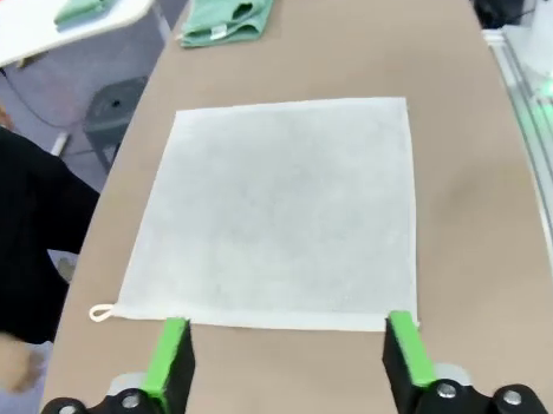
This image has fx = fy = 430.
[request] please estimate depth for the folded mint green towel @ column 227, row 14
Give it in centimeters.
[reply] 77.4 cm
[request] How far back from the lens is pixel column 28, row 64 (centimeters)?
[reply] 286.3 cm
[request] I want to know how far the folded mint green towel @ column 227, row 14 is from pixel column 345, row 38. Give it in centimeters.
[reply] 24.3 cm
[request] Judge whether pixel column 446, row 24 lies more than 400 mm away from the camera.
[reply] Yep
